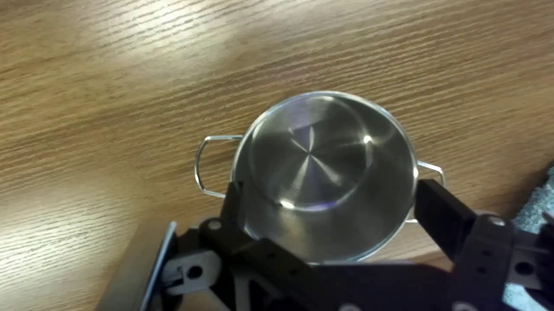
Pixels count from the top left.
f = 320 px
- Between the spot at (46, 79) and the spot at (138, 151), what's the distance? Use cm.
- 7.5 centimeters
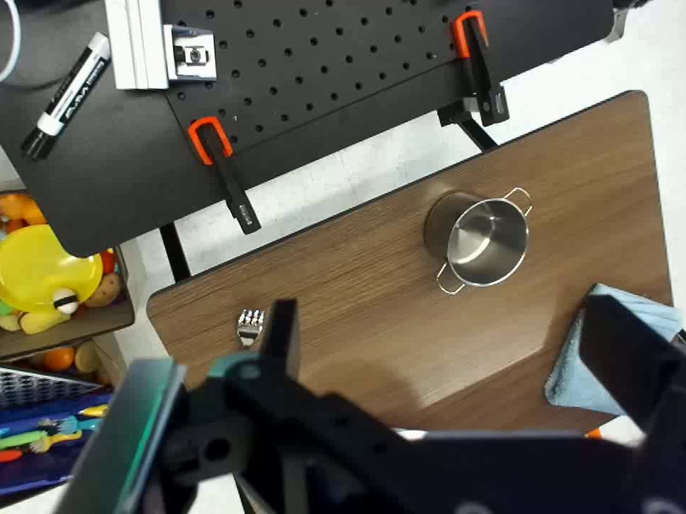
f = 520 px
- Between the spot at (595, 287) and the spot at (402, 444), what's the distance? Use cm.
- 71.9 centimeters
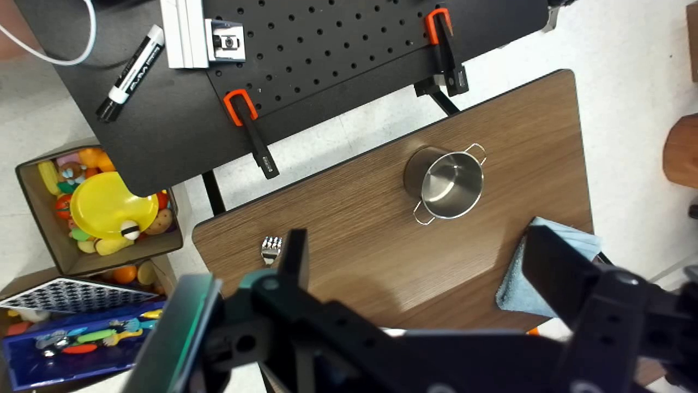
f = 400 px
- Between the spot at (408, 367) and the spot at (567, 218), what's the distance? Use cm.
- 78.3 centimeters
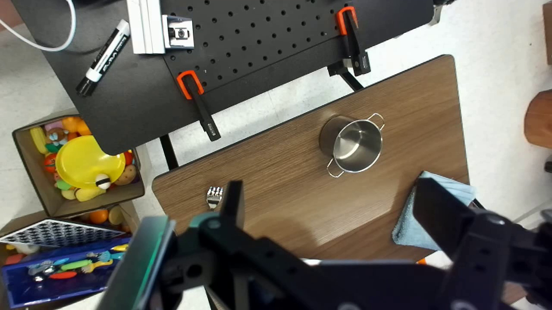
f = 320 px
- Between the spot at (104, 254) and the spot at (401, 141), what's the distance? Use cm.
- 100.8 centimeters
